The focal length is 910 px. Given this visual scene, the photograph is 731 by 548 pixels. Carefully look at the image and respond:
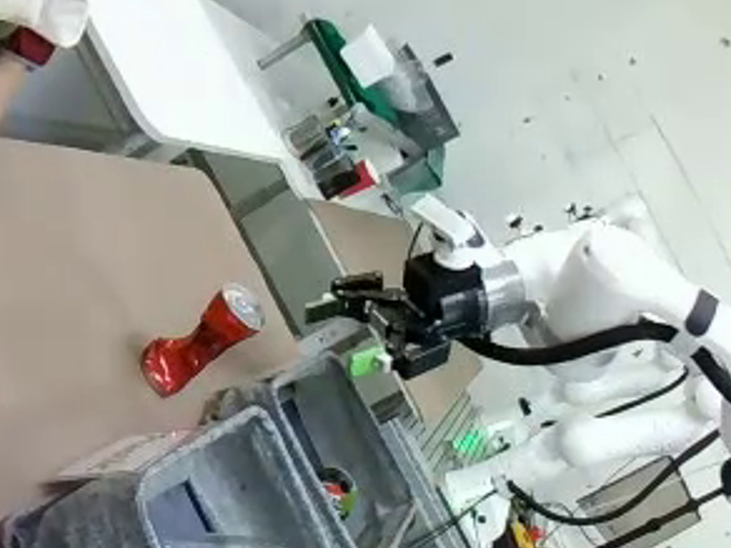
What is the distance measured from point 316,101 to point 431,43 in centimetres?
158.5

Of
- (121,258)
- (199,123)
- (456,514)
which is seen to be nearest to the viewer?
(121,258)

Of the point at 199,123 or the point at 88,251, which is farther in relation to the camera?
the point at 199,123

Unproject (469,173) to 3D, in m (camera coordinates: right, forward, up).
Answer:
(0.433, 3.738, 0.415)

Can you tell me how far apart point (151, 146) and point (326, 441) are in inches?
18.44

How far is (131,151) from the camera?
3.912 ft

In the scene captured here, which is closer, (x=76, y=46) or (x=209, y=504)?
(x=209, y=504)

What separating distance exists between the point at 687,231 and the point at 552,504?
59.84 inches

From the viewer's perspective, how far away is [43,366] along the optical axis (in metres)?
0.676

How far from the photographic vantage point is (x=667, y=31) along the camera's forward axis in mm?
3513

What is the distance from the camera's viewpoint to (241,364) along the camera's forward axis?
3.380 ft

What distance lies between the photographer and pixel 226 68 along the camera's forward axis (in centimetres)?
169.1

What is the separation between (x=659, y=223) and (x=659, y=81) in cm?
57.7

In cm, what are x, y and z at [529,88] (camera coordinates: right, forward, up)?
(68.3, 366.8, 76.4)

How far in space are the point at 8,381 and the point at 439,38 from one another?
3.377 m

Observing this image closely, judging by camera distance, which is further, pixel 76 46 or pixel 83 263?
pixel 76 46

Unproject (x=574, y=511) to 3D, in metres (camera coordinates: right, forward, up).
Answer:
(0.598, 2.448, -0.653)

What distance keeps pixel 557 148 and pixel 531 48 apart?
43.1 cm

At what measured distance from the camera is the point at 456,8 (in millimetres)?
3763

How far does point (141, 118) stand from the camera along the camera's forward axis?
3.848 ft

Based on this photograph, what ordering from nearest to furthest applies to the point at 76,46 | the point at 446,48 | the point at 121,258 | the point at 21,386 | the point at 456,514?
the point at 21,386 → the point at 121,258 → the point at 76,46 → the point at 456,514 → the point at 446,48

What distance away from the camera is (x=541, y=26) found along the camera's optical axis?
3654 mm

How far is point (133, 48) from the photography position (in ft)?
4.146
